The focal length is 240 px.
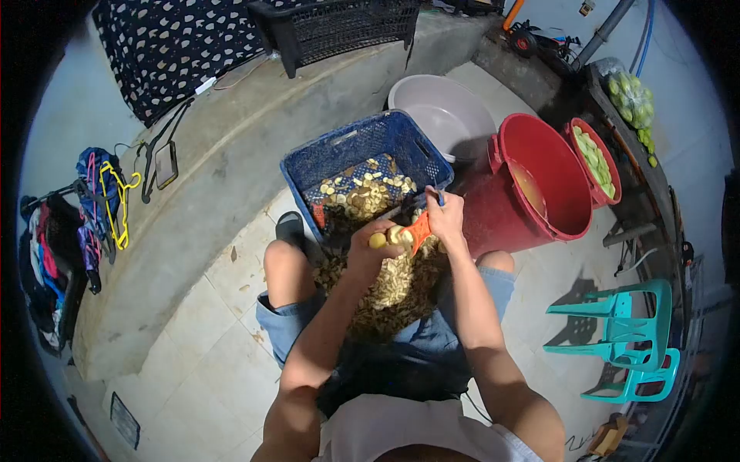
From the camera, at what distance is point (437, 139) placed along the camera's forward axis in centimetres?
128.0

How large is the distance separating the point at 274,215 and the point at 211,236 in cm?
28.4

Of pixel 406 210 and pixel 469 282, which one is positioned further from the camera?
pixel 406 210

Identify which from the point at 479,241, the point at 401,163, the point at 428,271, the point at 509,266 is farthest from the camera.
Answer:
the point at 401,163

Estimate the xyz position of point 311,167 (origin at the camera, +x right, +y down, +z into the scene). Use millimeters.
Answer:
(-256, -234, 844)

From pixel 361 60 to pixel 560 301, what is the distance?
1.636 metres

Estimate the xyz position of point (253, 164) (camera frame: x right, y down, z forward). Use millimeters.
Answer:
(-426, -216, 694)

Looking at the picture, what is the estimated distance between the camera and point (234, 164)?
61.0 centimetres

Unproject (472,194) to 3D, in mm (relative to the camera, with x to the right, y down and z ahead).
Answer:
(318, -121, 764)

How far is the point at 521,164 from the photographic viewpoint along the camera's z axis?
85.3 centimetres

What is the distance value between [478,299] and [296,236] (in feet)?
2.389

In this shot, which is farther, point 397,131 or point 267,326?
point 397,131

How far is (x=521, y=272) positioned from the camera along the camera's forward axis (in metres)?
1.008

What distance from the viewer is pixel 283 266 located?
414 mm

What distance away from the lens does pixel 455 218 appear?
0.426 metres

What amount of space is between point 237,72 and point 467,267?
97.0cm

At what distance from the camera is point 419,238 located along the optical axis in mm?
439

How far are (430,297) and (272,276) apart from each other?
0.704 meters

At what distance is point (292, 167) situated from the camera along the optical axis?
76.4 centimetres

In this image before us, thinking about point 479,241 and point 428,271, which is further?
point 428,271

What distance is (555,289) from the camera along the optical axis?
41.12 inches

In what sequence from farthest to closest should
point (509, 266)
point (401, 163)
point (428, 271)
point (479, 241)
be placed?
1. point (401, 163)
2. point (428, 271)
3. point (479, 241)
4. point (509, 266)

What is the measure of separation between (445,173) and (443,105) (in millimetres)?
664
